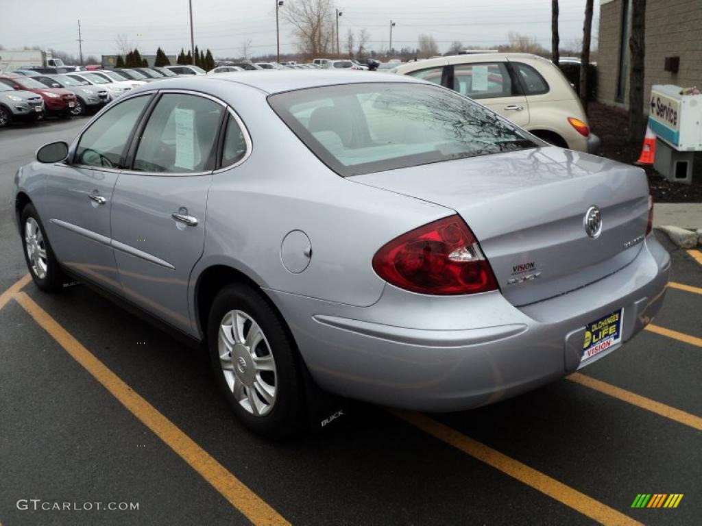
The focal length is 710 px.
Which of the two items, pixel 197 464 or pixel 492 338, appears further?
pixel 197 464

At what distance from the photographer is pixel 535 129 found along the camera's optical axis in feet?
27.8

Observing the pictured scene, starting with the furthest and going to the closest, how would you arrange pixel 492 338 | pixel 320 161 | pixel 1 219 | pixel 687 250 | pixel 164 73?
pixel 164 73, pixel 1 219, pixel 687 250, pixel 320 161, pixel 492 338

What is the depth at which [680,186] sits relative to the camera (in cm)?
884

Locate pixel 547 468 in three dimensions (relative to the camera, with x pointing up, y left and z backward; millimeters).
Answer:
(-905, -863, -3100)

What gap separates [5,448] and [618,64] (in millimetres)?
22003

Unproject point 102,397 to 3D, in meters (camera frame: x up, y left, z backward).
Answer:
(-0.74, 1.36, -3.87)

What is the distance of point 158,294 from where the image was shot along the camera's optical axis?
3797mm

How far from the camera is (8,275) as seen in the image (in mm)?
6305

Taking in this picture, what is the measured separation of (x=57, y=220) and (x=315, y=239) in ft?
9.23

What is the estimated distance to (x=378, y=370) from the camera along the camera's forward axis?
2.65 metres

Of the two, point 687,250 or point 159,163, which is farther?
point 687,250

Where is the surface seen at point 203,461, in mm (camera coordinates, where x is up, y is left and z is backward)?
(-909, 671, -3219)

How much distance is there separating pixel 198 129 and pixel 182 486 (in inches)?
70.0

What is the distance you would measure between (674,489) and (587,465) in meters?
0.36

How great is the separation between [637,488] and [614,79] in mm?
21717

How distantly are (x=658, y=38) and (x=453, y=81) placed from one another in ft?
35.2

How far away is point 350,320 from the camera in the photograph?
2.67 m

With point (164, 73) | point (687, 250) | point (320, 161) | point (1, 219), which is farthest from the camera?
point (164, 73)

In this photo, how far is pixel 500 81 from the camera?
8766mm

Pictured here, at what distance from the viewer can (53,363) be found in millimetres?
4355

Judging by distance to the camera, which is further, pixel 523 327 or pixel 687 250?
pixel 687 250

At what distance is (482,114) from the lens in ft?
13.2
